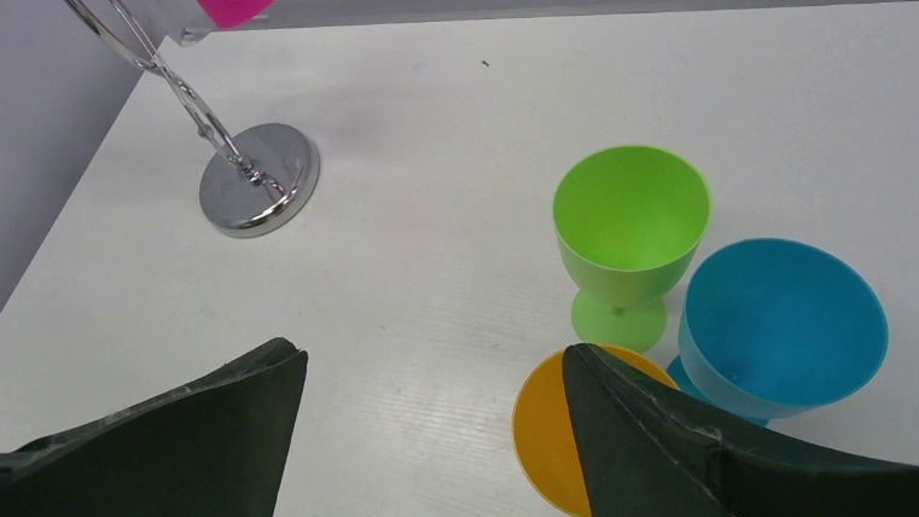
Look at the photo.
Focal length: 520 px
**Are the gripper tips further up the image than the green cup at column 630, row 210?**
No.

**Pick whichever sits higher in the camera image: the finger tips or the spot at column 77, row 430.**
The finger tips are higher in the camera image.

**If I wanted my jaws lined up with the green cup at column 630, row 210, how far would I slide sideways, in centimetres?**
For the green cup at column 630, row 210: 12.4 centimetres right.

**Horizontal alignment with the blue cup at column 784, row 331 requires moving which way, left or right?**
Right, as far as I can tell.

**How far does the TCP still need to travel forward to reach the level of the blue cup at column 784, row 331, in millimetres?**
The blue cup at column 784, row 331 is 93 millimetres ahead.

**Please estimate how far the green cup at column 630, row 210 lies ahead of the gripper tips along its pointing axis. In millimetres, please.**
I'd say 169 millimetres.

